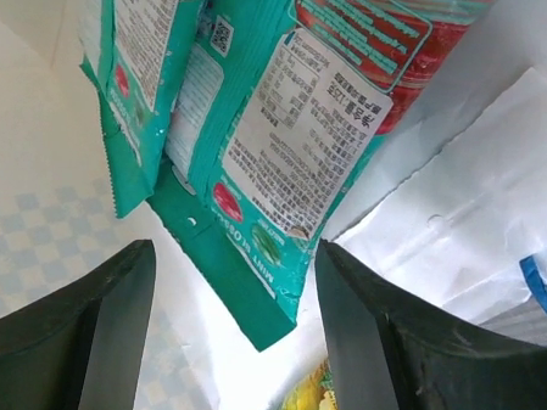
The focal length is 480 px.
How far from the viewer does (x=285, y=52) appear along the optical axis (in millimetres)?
161

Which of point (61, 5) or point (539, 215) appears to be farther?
point (61, 5)

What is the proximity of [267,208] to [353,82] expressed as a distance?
0.060m

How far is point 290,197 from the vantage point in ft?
0.579

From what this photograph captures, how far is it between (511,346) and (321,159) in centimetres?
10.1

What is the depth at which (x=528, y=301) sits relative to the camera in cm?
14.8

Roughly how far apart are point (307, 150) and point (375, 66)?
0.119 feet

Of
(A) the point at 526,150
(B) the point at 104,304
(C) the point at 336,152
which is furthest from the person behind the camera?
(C) the point at 336,152

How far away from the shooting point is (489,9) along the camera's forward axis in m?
0.138

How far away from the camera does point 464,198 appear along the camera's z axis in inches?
6.07

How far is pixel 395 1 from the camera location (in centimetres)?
13.7

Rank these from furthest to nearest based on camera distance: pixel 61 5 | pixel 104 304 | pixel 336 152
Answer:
1. pixel 61 5
2. pixel 336 152
3. pixel 104 304

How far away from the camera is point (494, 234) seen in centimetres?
15.1

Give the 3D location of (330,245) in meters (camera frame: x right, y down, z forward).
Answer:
(0.016, 0.012, 0.140)

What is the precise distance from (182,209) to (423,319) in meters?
0.152

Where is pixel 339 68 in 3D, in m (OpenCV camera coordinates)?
(0.020, -0.043, 0.151)

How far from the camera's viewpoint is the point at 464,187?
153 millimetres

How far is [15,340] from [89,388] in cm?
2.1

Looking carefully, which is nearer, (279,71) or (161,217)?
(279,71)

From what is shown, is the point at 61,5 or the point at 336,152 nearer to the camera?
the point at 336,152

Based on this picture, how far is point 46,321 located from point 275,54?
11.7 cm

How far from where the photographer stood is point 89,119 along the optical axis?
12.00 inches

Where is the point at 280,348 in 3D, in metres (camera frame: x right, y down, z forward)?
(0.003, 0.067, 0.225)
